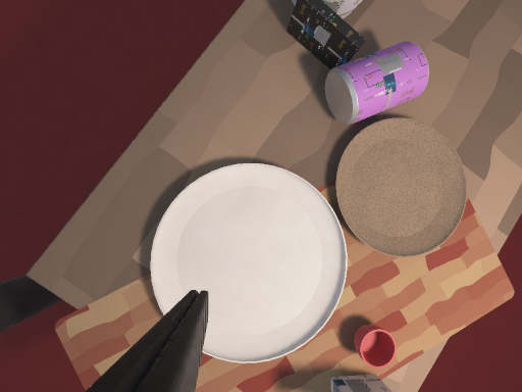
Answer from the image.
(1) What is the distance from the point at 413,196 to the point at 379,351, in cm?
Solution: 21.7
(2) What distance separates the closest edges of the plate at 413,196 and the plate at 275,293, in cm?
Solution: 0.9
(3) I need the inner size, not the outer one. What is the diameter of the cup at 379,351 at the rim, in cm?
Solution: 4.3
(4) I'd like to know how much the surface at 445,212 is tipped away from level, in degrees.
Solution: 24
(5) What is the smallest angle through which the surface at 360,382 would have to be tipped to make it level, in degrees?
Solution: 90
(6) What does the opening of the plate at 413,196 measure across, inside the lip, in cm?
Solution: 18.9
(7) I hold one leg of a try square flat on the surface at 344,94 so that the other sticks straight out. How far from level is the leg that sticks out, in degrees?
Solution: 0
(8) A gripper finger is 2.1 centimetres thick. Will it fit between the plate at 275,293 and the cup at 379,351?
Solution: Yes.
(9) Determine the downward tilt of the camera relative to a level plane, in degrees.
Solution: 82
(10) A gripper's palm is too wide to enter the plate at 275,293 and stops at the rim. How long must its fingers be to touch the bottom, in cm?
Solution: 1.6
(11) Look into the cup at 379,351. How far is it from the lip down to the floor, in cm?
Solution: 2.9
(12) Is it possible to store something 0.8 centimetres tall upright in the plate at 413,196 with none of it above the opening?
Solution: Yes.
